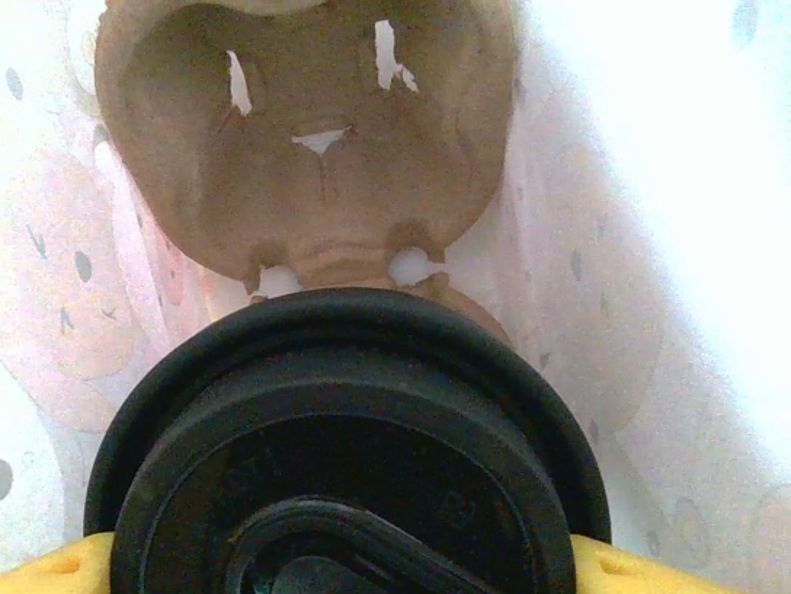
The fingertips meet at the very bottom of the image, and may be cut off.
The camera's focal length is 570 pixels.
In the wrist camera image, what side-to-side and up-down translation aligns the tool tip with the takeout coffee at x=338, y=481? Left 0.1 centimeters / up 2.2 centimeters
